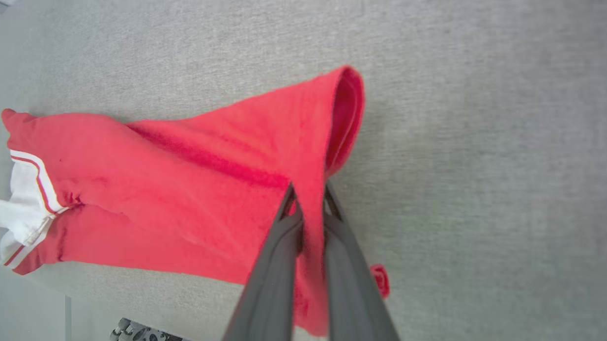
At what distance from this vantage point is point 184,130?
0.18 meters

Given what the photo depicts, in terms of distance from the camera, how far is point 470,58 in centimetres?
12.7

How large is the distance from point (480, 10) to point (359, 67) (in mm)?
70

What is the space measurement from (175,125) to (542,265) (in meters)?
0.25

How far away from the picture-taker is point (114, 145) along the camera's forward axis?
197 mm

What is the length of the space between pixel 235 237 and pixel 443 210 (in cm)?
12.9

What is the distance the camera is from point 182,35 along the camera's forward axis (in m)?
0.20

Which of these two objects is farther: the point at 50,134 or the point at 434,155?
the point at 50,134

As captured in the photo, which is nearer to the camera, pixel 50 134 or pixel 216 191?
pixel 216 191

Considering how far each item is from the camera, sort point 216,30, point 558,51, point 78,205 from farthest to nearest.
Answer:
1. point 78,205
2. point 216,30
3. point 558,51

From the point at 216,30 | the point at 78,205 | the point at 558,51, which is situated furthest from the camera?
the point at 78,205

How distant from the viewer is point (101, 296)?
251mm

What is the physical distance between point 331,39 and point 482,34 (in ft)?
0.28

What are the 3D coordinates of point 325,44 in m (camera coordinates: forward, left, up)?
(0.153, -0.014, 0.081)

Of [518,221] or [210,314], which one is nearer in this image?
[518,221]

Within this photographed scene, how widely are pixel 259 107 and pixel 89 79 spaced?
222 millimetres

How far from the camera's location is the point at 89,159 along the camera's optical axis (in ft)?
0.71

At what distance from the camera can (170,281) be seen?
20.8 centimetres

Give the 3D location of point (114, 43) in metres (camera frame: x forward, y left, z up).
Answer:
(0.232, 0.187, 0.126)

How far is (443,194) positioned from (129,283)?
28.2 centimetres

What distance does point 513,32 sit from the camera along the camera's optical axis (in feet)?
0.40

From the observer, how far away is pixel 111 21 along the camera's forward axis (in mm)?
239

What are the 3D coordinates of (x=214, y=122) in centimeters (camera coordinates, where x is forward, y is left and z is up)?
(17.4, 6.4, 3.4)
